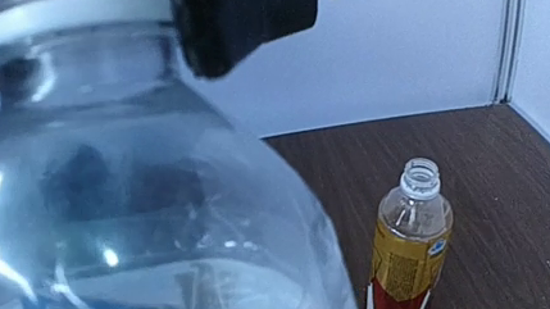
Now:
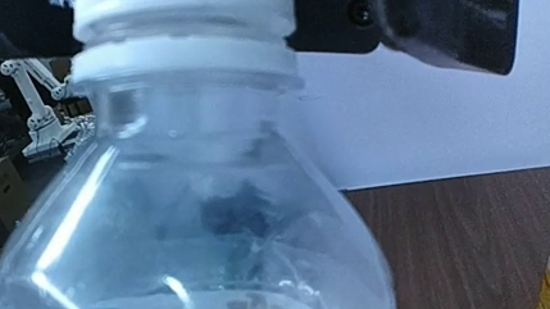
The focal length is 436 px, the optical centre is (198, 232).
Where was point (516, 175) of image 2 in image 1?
[353, 128]
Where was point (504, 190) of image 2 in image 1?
[342, 143]
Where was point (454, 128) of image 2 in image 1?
[290, 87]
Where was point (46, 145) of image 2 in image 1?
out of view
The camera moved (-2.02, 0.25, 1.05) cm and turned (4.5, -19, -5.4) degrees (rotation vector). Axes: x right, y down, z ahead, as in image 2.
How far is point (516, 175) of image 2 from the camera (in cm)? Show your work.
In image 1: (353, 128)
Lens distortion: too large to triangulate
Estimated depth ~ 54.6 cm
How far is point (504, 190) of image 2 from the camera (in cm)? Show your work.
In image 1: (342, 143)
Lens distortion: too large to triangulate
Estimated depth ~ 53.2 cm
